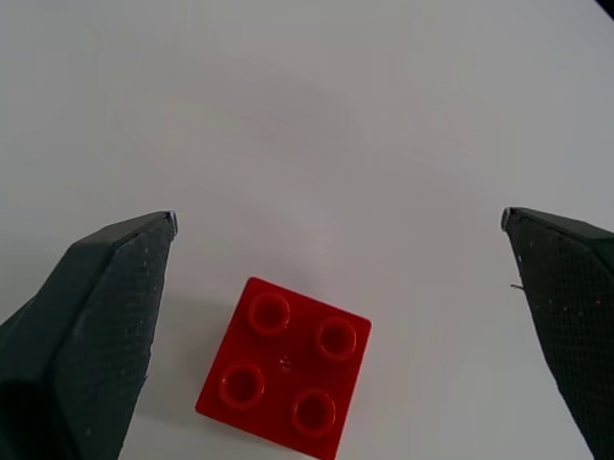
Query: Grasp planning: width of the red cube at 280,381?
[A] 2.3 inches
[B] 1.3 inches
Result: B
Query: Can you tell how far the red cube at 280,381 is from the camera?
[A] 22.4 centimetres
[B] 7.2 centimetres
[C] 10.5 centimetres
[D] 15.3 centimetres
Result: C
